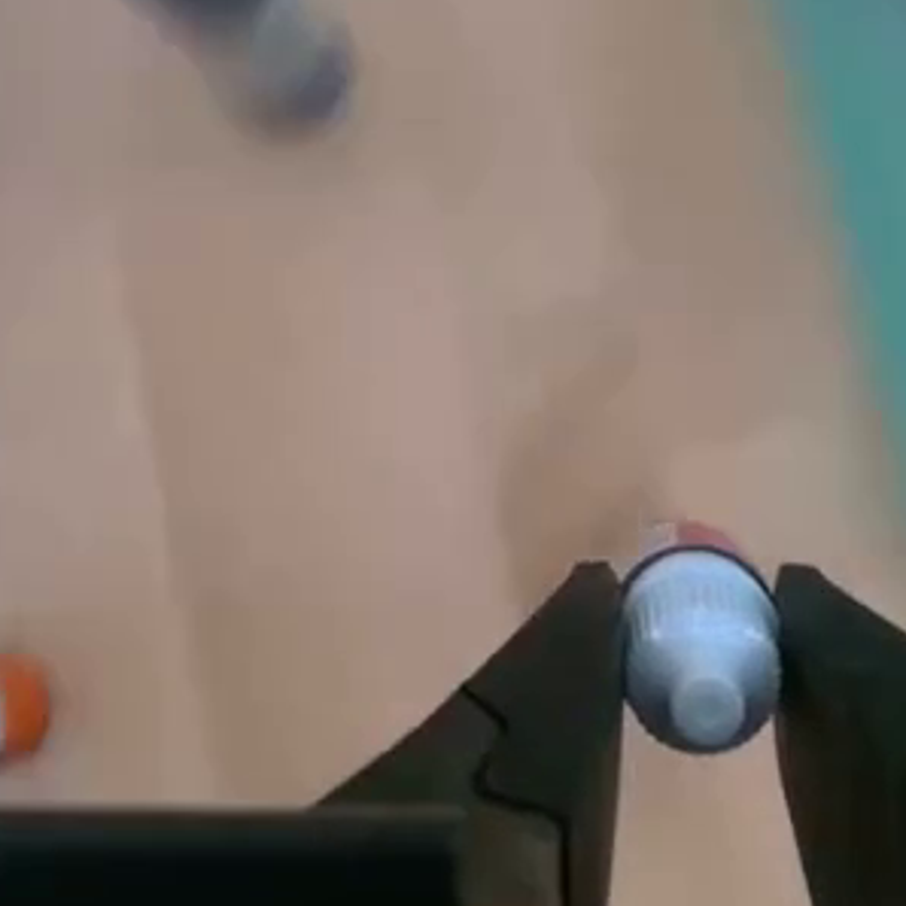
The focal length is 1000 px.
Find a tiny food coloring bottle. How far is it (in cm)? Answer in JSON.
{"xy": [688, 655], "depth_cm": 8.7}
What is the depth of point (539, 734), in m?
0.07
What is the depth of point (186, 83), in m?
0.29
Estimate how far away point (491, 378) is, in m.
0.28
